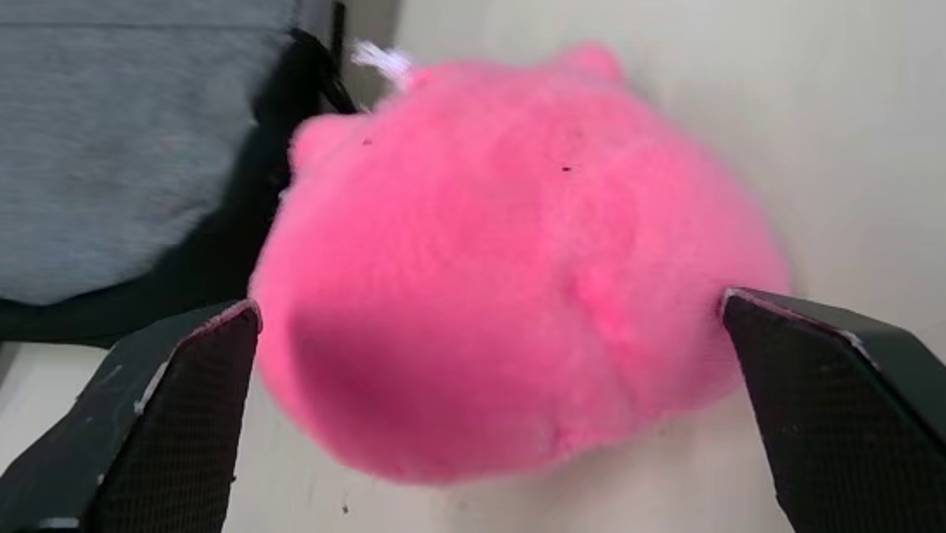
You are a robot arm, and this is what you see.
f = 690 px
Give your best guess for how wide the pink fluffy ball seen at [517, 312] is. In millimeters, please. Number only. 90
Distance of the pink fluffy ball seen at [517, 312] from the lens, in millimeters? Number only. 104
